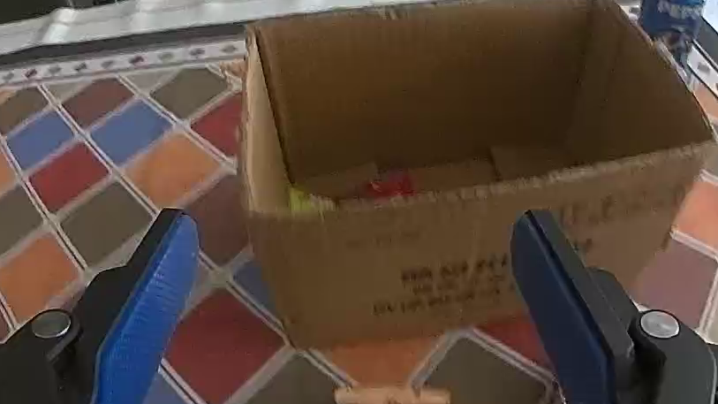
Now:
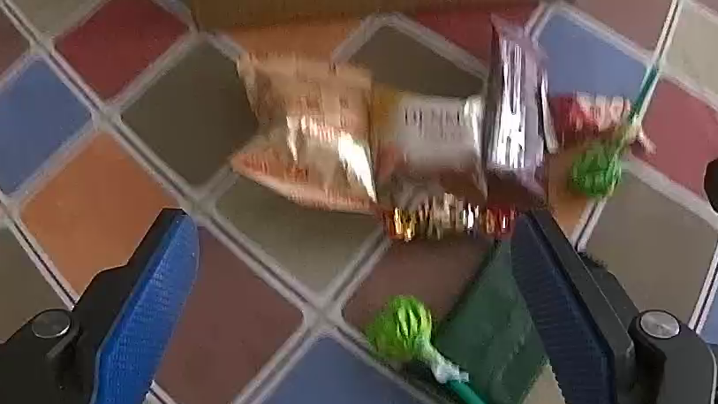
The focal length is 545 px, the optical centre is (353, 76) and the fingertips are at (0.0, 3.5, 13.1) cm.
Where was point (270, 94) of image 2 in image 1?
out of view
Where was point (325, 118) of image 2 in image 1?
out of view
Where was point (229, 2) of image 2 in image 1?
[324, 335]
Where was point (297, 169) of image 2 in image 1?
out of view
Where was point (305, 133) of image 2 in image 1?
out of view
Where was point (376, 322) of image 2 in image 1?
out of view
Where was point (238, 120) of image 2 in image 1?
out of view
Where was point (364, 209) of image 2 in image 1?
out of view
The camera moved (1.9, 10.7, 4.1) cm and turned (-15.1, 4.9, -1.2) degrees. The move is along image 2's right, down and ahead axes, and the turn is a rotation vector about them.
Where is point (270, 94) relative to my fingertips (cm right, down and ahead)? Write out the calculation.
Match in image 1: out of view, so can't triangulate
Depth by eye ~ 23.5 cm
Right of the camera = (x - centre x) * depth / focal length = (270 - 353) * 23.5 / 545 = -3.6 cm
Down from the camera = (y - centre y) * depth / focal length = (94 - 76) * 23.5 / 545 = 0.8 cm
Offset = (right, down, depth) - fingertips = (-3.6, 0.8, 23.5) - (0.0, 3.5, 13.1) = (-3.6, -2.7, 10.4) cm
If I closed now, would that point be between the fingertips? no
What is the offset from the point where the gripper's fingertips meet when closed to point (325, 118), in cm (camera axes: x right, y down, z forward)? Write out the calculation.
Match in image 1: out of view, so can't triangulate
Depth by eye ~ 22.9 cm
Right of the camera = (x - centre x) * depth / focal length = (325 - 353) * 22.9 / 545 = -1.2 cm
Down from the camera = (y - centre y) * depth / focal length = (118 - 76) * 22.9 / 545 = 1.8 cm
Offset = (right, down, depth) - fingertips = (-1.2, 1.8, 22.9) - (0.0, 3.5, 13.1) = (-1.2, -1.7, 9.8) cm
If I closed now, would that point be between the fingertips? no
